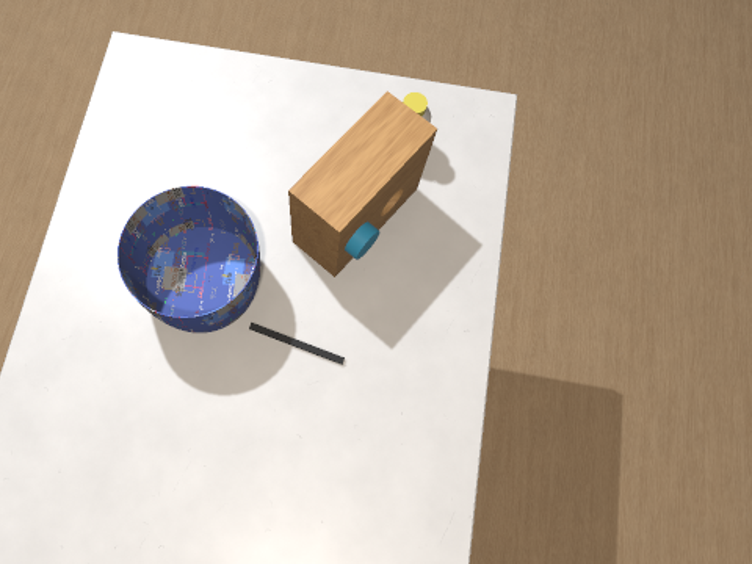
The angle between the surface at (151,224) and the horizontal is 86 degrees.
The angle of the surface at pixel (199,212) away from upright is 6 degrees.
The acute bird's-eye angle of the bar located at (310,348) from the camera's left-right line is 20 degrees.
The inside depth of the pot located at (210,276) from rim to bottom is 10 cm.
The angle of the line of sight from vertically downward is 19 degrees.
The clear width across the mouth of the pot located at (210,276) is 16 cm.
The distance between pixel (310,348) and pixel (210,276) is 16 cm.
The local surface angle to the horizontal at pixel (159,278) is 0 degrees.
